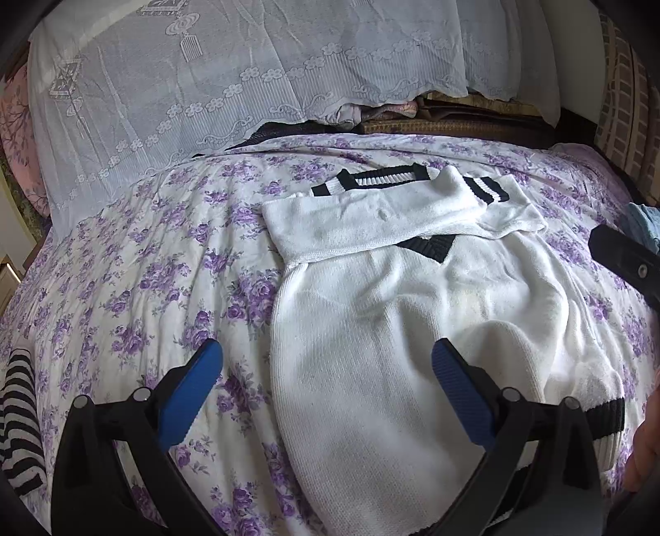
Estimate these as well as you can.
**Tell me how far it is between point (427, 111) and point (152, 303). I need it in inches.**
29.9

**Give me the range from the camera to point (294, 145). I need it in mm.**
484

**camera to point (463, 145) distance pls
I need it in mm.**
408

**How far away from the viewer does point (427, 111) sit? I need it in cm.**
56.9

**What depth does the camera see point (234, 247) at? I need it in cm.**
30.4

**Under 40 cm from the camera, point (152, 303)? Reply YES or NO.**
YES.

